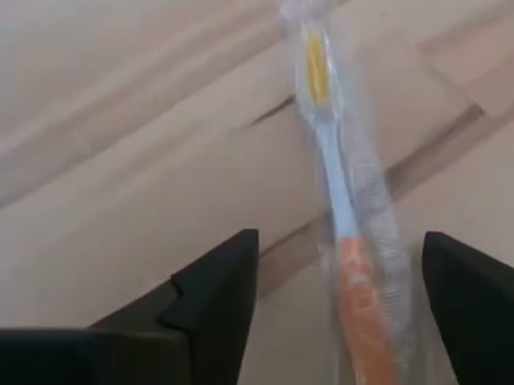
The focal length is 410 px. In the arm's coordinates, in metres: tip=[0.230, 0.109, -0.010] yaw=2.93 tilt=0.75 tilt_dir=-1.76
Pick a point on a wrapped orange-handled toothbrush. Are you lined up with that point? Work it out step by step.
Wrapped orange-handled toothbrush: pixel (340, 219)
Where the gripper would land if lowered straight down: (338, 254)
Offset right in the picture: about 0.001 m
Offset up in the picture: about 0.010 m
Picture right, in the arm's axes = (cos(yaw), sin(yaw)) = (cos(2.93), sin(2.93)) = (-0.978, 0.210)
Picture up, in the arm's axes = (-sin(yaw), cos(yaw)) = (-0.210, -0.978)
Move = offset right * picture right + offset up * picture up = 0.001 * (-0.978, 0.210) + 0.010 * (-0.210, -0.978) = (-0.003, -0.010) m
Target = tip + move = (0.230, 0.109) + (-0.003, -0.010) = (0.227, 0.099) m
Distance to move = sqrt((-0.003)^2 + (-0.010)^2) = 0.010 m
Lined up (within 0.02 m)? 0.010 < 0.02, so yes
